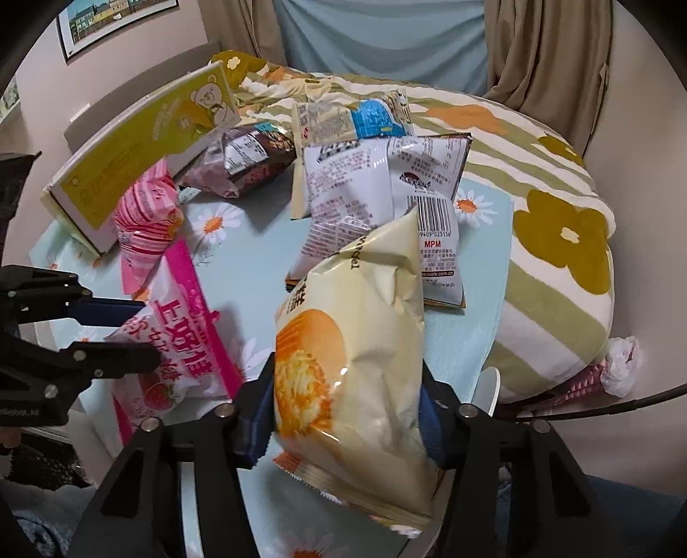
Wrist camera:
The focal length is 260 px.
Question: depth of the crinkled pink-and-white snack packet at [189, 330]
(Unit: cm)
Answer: The z-distance from the camera to the crinkled pink-and-white snack packet at [189, 330] is 12.2 cm.

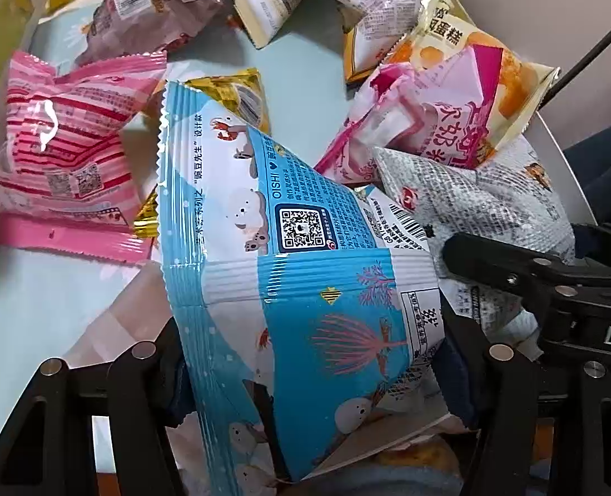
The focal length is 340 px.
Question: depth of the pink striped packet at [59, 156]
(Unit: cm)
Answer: The z-distance from the camera to the pink striped packet at [59, 156] is 12.8 cm.

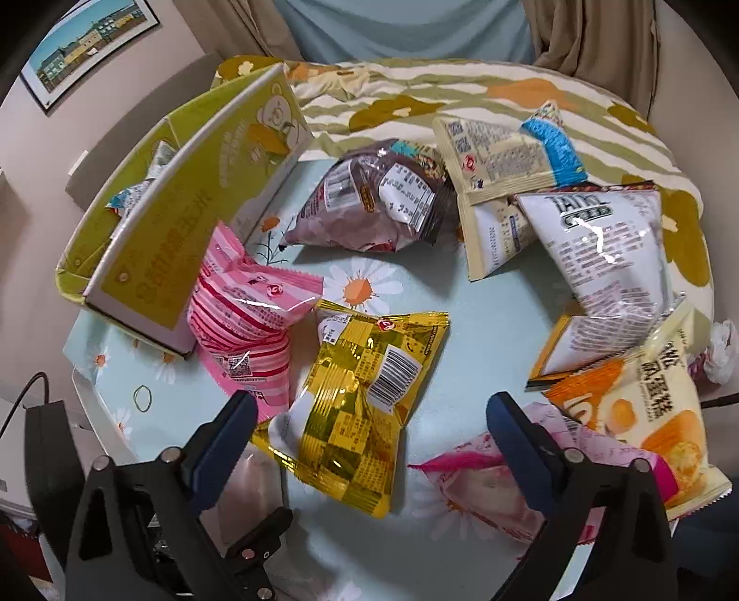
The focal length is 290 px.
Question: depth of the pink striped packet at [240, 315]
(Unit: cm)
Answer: The z-distance from the camera to the pink striped packet at [240, 315] is 14.1 cm.

